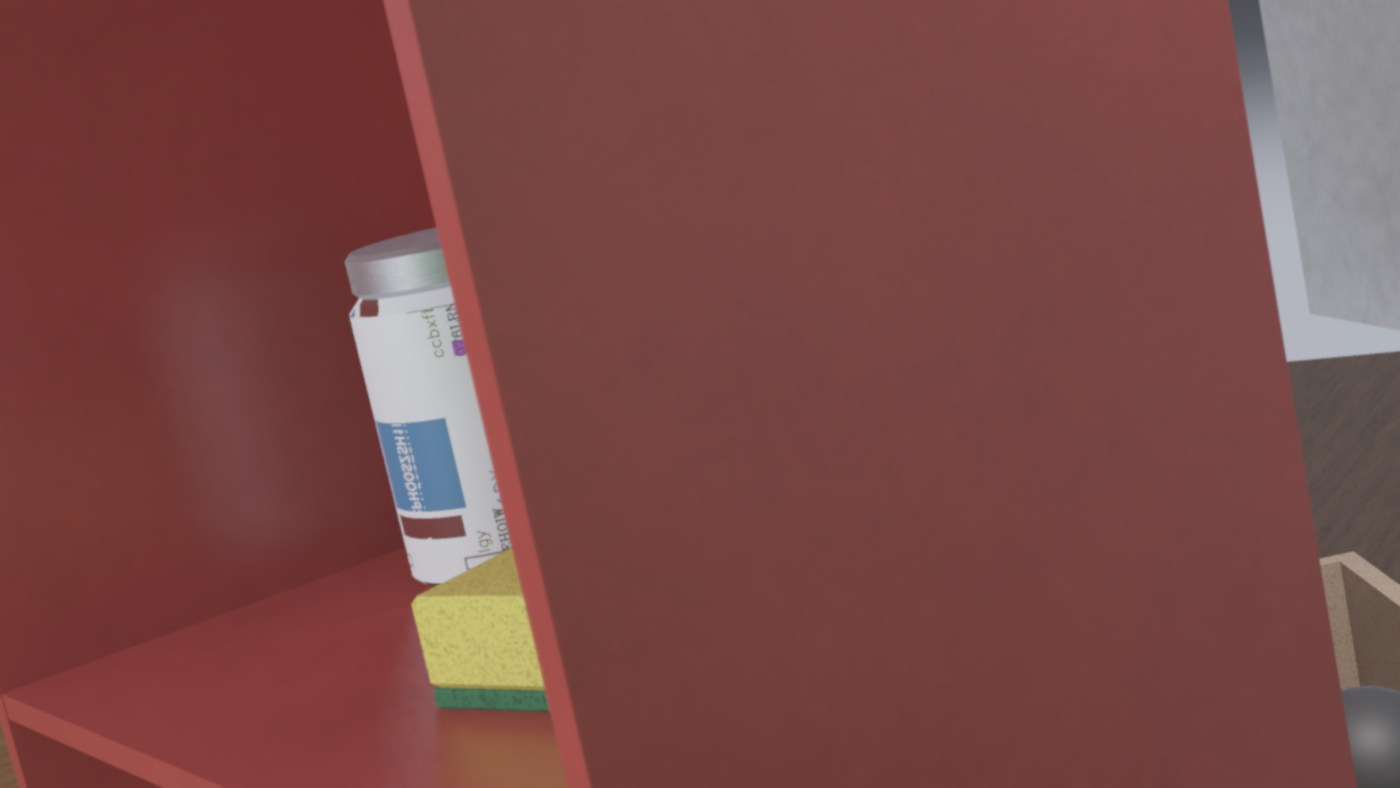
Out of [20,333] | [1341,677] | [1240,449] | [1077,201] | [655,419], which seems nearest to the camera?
[655,419]

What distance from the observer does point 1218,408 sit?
0.526 meters

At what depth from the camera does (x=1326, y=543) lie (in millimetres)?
4001

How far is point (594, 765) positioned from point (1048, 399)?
0.459 ft

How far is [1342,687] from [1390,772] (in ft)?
1.053

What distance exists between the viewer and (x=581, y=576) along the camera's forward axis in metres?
0.421

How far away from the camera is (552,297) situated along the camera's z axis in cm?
41.5

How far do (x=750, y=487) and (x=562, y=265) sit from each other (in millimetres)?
63

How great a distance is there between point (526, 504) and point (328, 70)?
426 millimetres

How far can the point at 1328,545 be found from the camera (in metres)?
3.987

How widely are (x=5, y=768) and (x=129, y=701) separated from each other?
597 millimetres

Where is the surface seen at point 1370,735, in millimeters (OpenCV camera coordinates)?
(264, 134, 861)

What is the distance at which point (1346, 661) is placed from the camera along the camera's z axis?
1164 mm

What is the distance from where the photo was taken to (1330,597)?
1.157 metres

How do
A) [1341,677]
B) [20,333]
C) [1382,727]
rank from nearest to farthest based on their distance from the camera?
[20,333] → [1382,727] → [1341,677]

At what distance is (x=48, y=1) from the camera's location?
29.17 inches

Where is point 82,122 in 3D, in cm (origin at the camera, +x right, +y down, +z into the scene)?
(-21.2, -9.3, 74.9)

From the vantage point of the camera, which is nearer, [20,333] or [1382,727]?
[20,333]

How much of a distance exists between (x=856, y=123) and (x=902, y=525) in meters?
0.086

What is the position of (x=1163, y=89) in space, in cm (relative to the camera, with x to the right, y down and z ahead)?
(10.9, -7.1, 51.2)

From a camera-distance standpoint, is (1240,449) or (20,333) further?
(20,333)

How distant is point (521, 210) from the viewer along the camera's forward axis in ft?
1.347

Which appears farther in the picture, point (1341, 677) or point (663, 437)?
point (1341, 677)
